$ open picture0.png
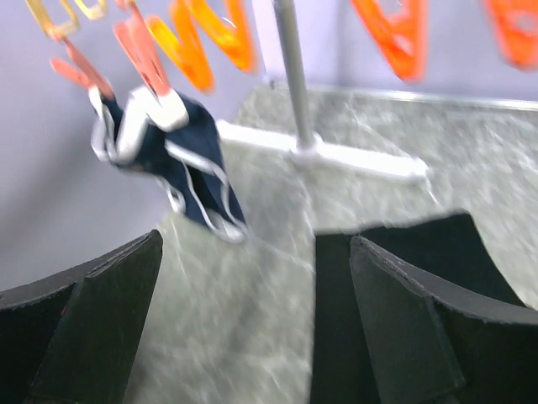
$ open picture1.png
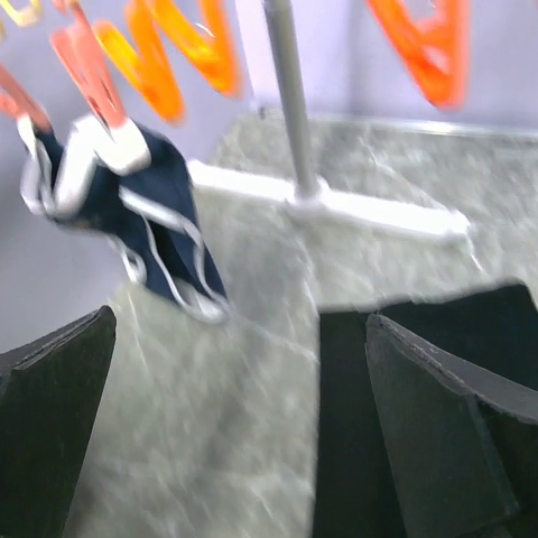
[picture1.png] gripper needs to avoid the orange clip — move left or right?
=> Left
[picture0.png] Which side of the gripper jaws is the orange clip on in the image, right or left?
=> Right
